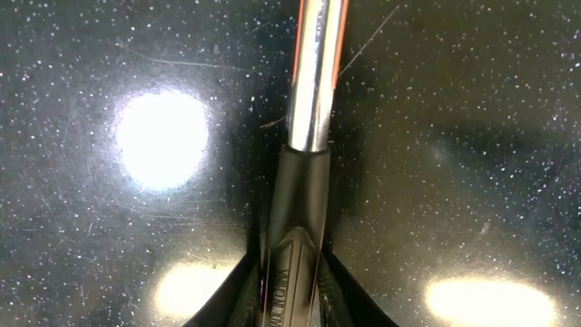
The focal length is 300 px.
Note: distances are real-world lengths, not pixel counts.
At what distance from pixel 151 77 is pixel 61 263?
0.068 m

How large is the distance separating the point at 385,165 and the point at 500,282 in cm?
6.1

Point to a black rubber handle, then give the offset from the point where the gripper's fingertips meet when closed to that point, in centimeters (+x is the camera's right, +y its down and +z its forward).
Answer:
[295, 226], offset (0.1, -1.4, -2.0)

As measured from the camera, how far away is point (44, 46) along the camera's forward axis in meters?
0.072

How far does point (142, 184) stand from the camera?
85 mm

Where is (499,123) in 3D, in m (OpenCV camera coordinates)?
(0.058, -0.012, 0.081)

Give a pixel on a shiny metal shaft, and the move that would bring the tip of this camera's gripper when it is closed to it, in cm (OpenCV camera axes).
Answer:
(317, 74), offset (0.6, -5.2, -3.0)

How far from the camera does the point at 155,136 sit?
0.080m

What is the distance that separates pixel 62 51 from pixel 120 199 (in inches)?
1.61

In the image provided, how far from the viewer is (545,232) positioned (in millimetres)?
93

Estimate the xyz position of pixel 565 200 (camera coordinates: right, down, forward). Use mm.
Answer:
(84, 10, 90)

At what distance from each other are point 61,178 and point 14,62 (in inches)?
1.23

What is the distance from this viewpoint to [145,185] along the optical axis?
0.279 ft

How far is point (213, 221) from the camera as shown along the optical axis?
0.089 metres

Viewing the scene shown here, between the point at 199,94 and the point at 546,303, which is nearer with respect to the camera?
the point at 199,94

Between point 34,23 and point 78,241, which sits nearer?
point 34,23

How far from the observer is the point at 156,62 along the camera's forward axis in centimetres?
7.4

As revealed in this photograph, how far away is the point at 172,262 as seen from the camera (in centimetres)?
9.4
